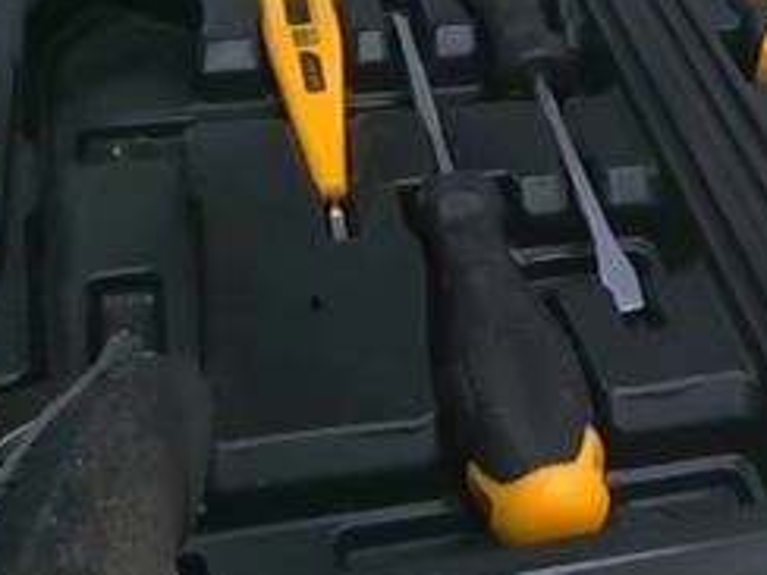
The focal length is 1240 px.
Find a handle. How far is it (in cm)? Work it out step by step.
Position in the image: (507, 372)
Edges: (439, 378), (565, 336)
Apparent span = √((565 - 439)² + (378 - 336)²) = 133 px
Real span ≈ 2.2 cm
Depth = focal length × real span / apparent span = 1240 × 2.2 / 133 = 20.5 cm
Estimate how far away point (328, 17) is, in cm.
28.8
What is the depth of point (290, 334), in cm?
21.5
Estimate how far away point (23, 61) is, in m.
0.26
